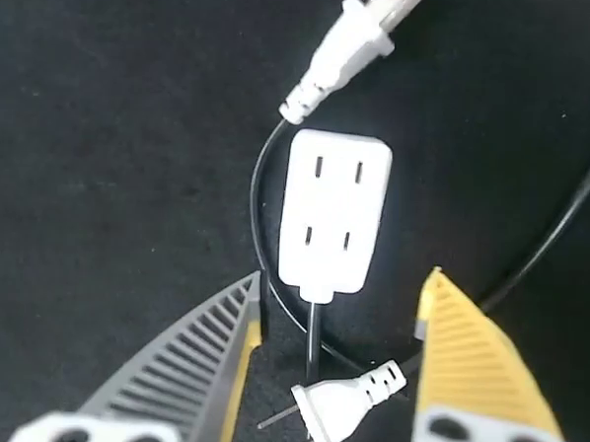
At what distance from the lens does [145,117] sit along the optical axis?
0.503ft

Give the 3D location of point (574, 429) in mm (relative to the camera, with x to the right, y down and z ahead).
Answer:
(106, 79, 171)

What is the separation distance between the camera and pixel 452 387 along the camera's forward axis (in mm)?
89

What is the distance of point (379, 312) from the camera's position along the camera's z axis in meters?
0.17

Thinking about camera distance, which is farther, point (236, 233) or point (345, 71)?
point (236, 233)

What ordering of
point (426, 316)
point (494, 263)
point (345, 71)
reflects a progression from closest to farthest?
1. point (426, 316)
2. point (345, 71)
3. point (494, 263)

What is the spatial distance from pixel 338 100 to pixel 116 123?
0.08m

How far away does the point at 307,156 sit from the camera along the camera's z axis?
0.449 ft

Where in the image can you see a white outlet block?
(333, 222)

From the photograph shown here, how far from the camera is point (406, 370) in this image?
168mm

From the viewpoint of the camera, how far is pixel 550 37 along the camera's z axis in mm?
141

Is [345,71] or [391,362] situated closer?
[345,71]

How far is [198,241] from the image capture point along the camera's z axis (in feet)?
0.53

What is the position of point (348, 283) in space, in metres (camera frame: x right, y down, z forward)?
(0.018, 0.020, 0.147)

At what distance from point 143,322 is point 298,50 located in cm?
11.4

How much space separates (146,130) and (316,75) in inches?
2.43

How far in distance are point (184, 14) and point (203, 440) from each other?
126 mm

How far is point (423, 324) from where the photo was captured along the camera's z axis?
0.369ft
